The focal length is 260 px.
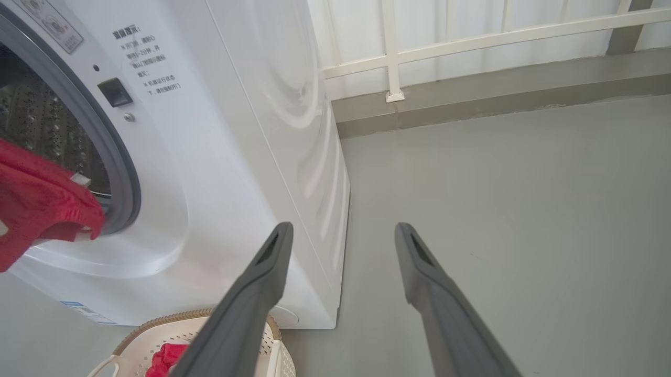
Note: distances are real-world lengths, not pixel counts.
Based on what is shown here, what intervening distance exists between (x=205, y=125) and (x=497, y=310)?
1.845ft

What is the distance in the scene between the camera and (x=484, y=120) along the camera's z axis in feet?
3.322

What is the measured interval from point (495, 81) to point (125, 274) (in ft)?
4.530

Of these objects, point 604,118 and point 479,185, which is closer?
point 479,185

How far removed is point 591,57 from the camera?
1064 millimetres

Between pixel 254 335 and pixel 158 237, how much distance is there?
1.283ft

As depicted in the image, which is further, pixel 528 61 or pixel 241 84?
pixel 528 61

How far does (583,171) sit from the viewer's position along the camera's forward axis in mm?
694

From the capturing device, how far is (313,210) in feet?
1.443

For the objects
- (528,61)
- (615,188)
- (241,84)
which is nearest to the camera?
(241,84)

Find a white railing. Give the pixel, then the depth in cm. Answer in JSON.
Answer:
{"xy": [472, 42], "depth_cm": 99.2}

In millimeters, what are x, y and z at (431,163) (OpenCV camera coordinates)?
(329, -158, 878)

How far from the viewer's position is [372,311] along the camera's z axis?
0.537 metres

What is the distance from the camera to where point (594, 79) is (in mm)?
904

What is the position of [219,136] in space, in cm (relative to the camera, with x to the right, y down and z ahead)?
(-10.4, -6.5, 23.0)

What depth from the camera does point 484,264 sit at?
0.560 m

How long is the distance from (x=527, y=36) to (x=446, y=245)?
3.130 ft

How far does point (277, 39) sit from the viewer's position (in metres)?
0.353
